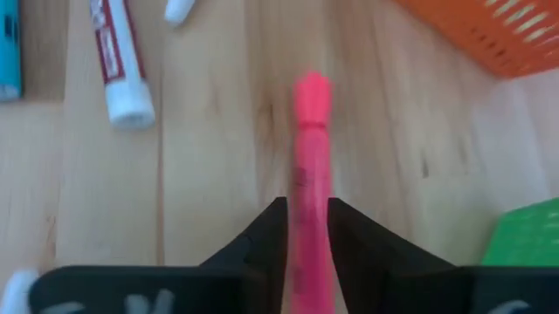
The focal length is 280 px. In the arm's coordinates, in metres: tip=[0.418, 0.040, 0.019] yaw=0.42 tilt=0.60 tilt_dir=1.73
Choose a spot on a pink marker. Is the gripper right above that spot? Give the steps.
Pink marker: pixel (310, 209)
Going straight down, the gripper lands at: (295, 208)
Offset right in the image ~ 0.006 m
Offset up in the image ~ -0.001 m
Image right, in the arm's axes = (cos(yaw), sin(yaw)) = (cos(0.42), sin(0.42)) = (0.913, 0.408)
Image up, in the arm's axes = (-sin(yaw), cos(yaw)) = (-0.408, 0.913)
Move = offset right * image right + offset up * image up = 0.006 * (0.913, 0.408) + (-0.001) * (-0.408, 0.913) = (0.006, 0.002) m
Target = tip + move = (0.418, 0.040) + (0.006, 0.002) = (0.424, 0.042) m
Distance to move = sqrt(0.006**2 + 0.002**2) = 0.006 m
Lined up (within 0.02 m)? 0.006 < 0.02, so yes
